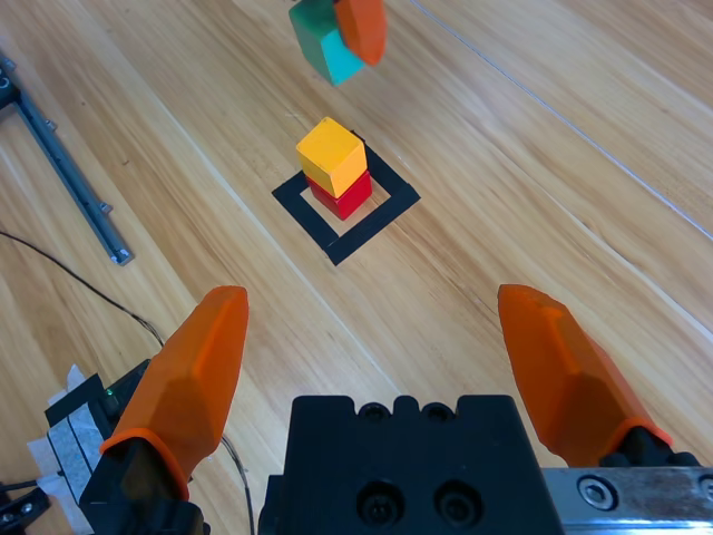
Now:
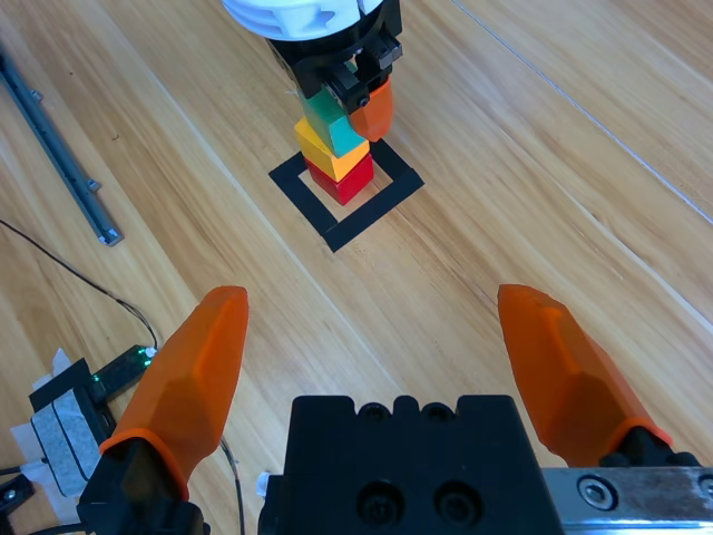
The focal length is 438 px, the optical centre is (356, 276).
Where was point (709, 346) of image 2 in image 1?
[700, 345]
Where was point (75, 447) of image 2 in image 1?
[90, 459]
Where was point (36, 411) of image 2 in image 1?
[51, 426]
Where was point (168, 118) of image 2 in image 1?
[175, 143]
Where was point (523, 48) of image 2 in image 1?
[510, 68]
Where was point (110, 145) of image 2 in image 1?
[121, 170]
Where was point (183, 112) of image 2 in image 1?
[189, 136]
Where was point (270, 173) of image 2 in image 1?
[273, 192]
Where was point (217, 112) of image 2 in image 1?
[222, 135]
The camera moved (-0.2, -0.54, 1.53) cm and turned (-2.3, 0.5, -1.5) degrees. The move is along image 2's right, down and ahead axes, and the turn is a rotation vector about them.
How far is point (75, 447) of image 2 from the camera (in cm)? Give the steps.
Match in image 1: (90, 459)
Lens distortion: small
With the camera's turn undone = (90, 459) rotated by (2.3, -0.5, 1.5) degrees = (84, 433)
Disparity in y = 433 - 447 = -14 px
Pixels from centre = 433 - 276 = 157 px
Depth = (focal length * move down - pixels from centre * move ahead) / disparity = (438 * (-0.54) - 157 * 1.53) / (-14) = (-236.52 - 240.21) / (-14) = -476.73 / (-14) = 34.1 cm
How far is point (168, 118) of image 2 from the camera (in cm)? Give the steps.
Match in image 1: (175, 143)
Lens distortion: small
With the camera's turn undone = (175, 143) rotated by (2.3, -0.5, 1.5) degrees = (172, 118)
Disparity in x = 172 - 168 = 4 px, too small to triangulate
Depth: about 43.3 cm
